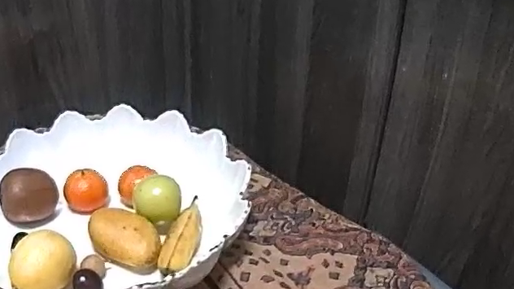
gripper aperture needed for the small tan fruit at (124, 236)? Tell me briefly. 4.7 cm wide.
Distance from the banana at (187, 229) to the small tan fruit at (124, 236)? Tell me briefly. Close to 5.7 cm.
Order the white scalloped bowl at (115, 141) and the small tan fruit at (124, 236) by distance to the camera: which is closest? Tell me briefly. It's the small tan fruit.
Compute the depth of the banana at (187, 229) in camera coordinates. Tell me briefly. That's 44.7 cm.
